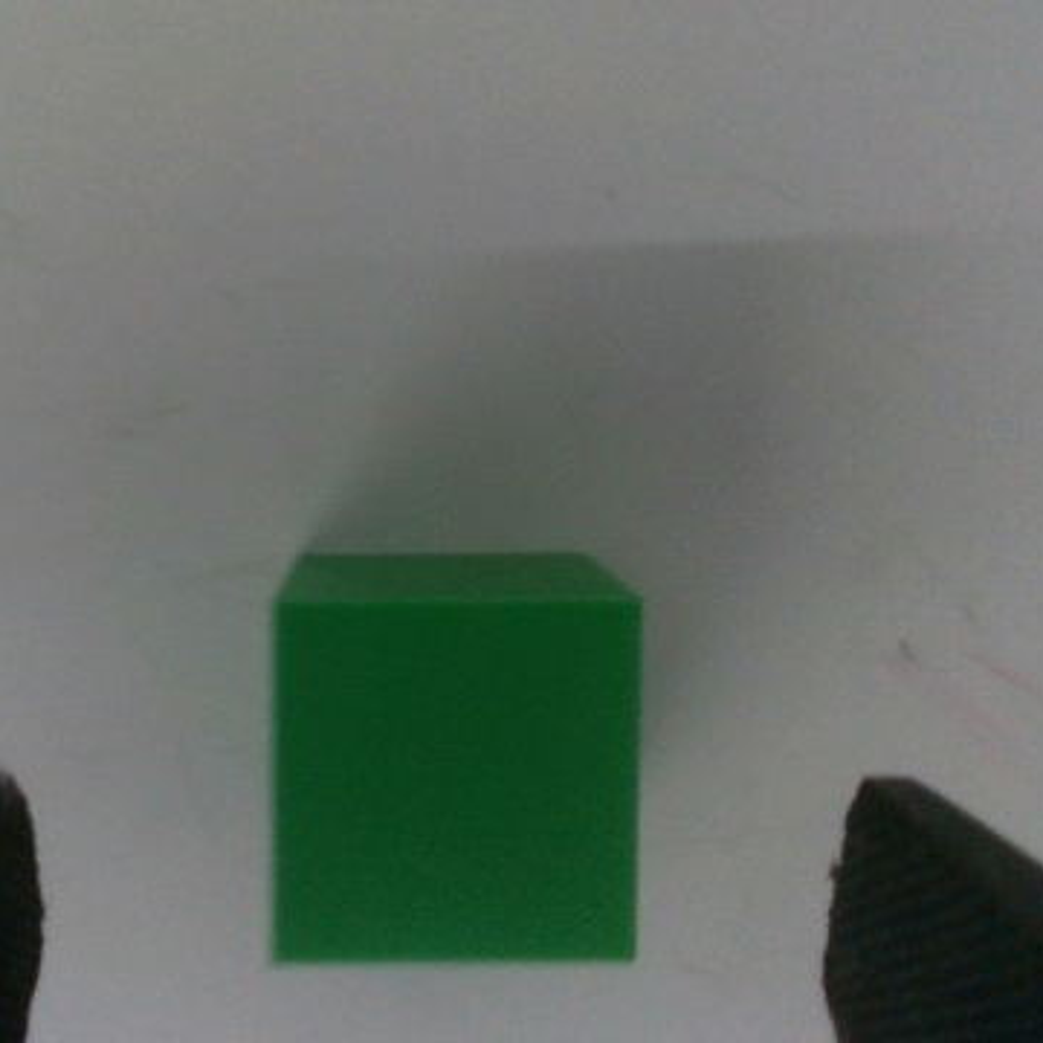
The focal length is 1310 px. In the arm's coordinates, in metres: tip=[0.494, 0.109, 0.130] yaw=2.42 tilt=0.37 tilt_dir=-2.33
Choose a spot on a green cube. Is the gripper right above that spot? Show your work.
Green cube: at (459, 656)
Going straight down, the gripper lands at: (403, 776)
Gap right in the picture ≈ 0.007 m
Gap up in the picture ≈ 0.016 m
Picture right, in the arm's axes = (cos(yaw), sin(yaw)) = (cos(2.42), sin(2.42)) = (-0.751, 0.661)
Picture up, in the arm's axes = (-sin(yaw), cos(yaw)) = (-0.661, -0.751)
Move = gap right × picture right + gap up × picture up = 0.007 × (-0.751, 0.661) + 0.016 × (-0.661, -0.751) = (-0.016, -0.007) m
New position = tip + move = (0.494, 0.109) + (-0.016, -0.007) = (0.478, 0.102) m
Length of the move = √((-0.016)² + (-0.007)²) = 0.017 m
Lined up (within 0.02 m)? 0.017 < 0.02, so yes
